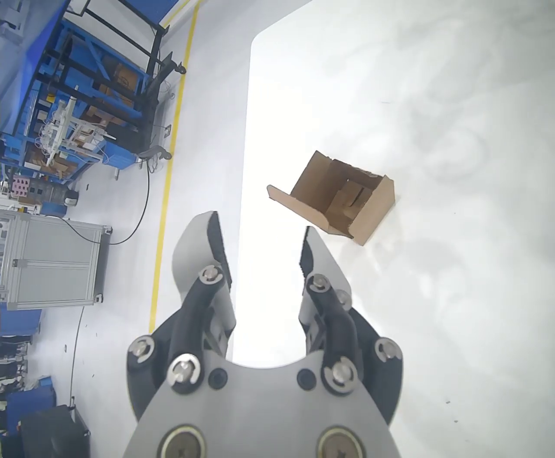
How much farther the surface at (175, 161) is than the surface at (392, 27) from the camera: 63 inches.
The surface at (427, 34) has a depth from the camera of 12 inches.
The surface at (340, 252) and the surface at (140, 344) differ in depth, and the closer of them is the surface at (140, 344).
The distance of the carton at (342, 198) from the surface at (340, 252) is about 3 inches.
In camera coordinates, the carton at (342, 198) has a depth of 13 inches.
In terms of distance to the camera, between the surface at (99, 346) and the surface at (448, 70) the larger belongs to the surface at (99, 346).
Taking depth into account, the surface at (427, 34) and the surface at (392, 27) are 3 inches apart.
